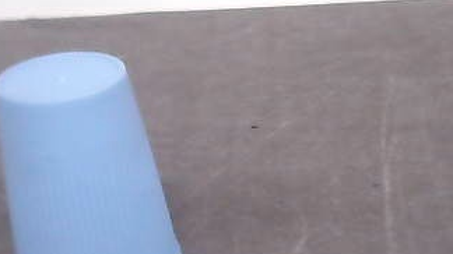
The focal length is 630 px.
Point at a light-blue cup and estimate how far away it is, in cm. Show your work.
Location: (97, 247)
Opposite edges: (8, 196), (158, 177)
Size in pixels = √((158 - 8)² + (196 - 177)²) = 151 px
Physical size ≈ 6.7 cm
Depth = focal length × physical size / size in pixels = 630 × 6.7 / 151 = 28.0 cm
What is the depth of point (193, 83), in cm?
53.4
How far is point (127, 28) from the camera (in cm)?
66.4
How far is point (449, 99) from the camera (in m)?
0.480
